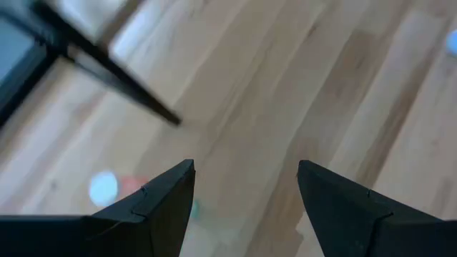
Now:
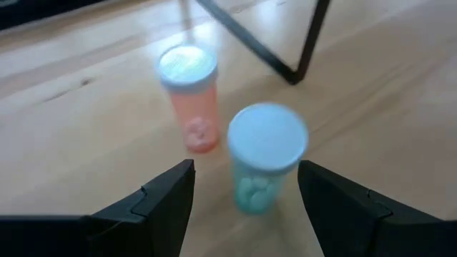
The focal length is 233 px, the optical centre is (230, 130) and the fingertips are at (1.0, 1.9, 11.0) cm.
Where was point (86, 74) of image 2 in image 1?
[50, 178]
